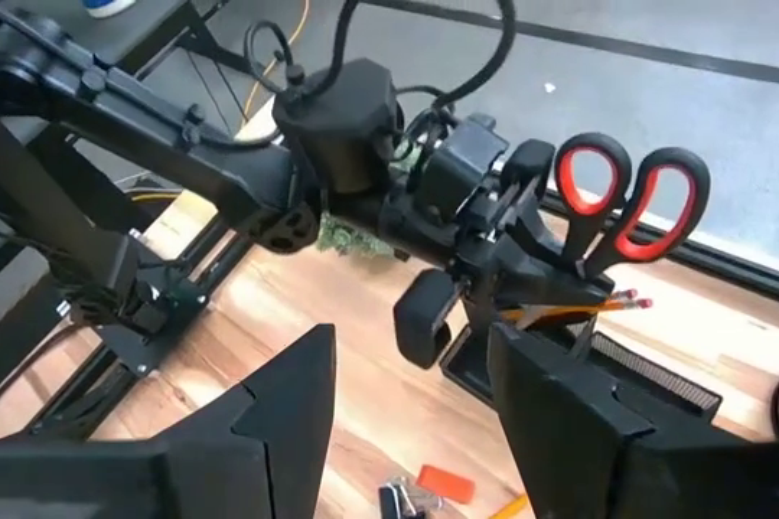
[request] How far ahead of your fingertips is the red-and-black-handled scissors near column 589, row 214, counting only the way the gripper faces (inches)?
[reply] Along where the gripper points, the separation between its tips and the red-and-black-handled scissors near column 589, row 214 is 7.4 inches.
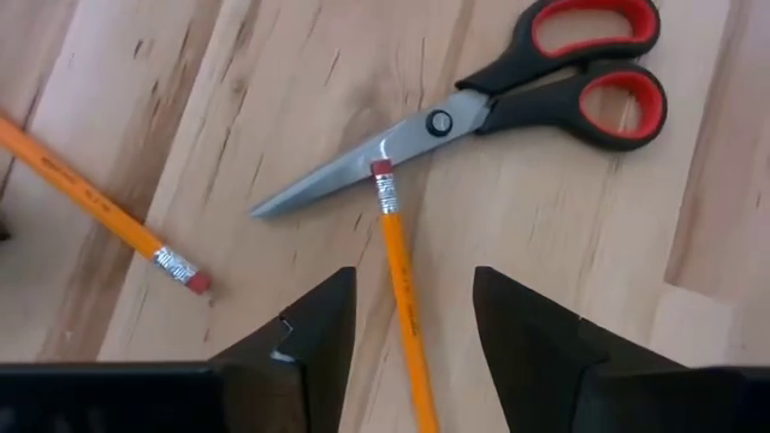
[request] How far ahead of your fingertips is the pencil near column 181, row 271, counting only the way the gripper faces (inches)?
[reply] Along where the gripper points, the separation between its tips and the pencil near column 181, row 271 is 0.6 inches.
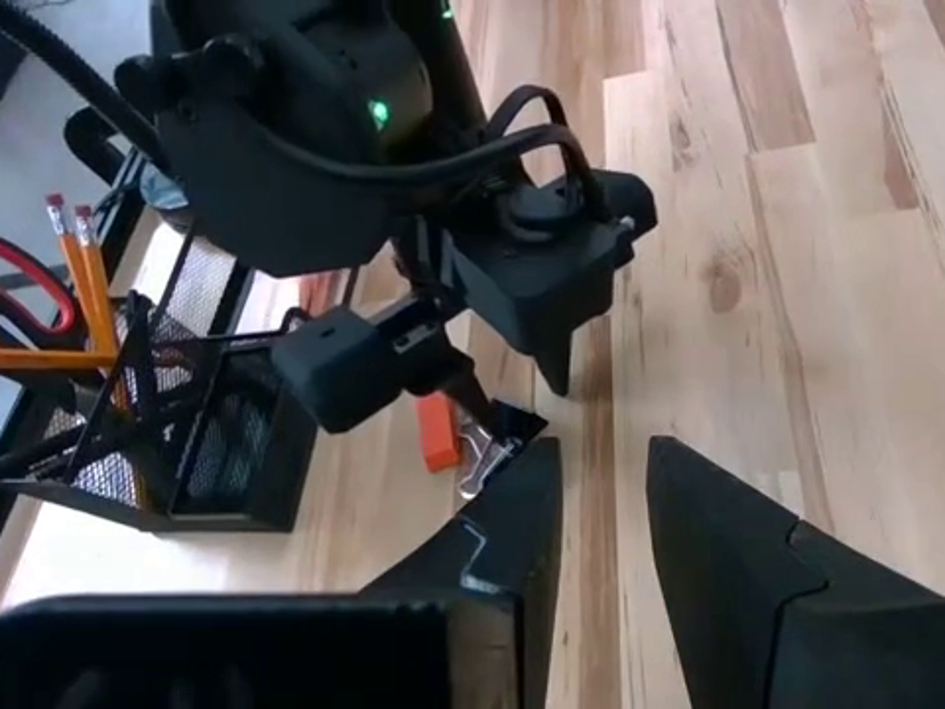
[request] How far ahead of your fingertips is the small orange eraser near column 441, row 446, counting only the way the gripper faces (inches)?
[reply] Along where the gripper points, the separation between its tips and the small orange eraser near column 441, row 446 is 8.0 inches.
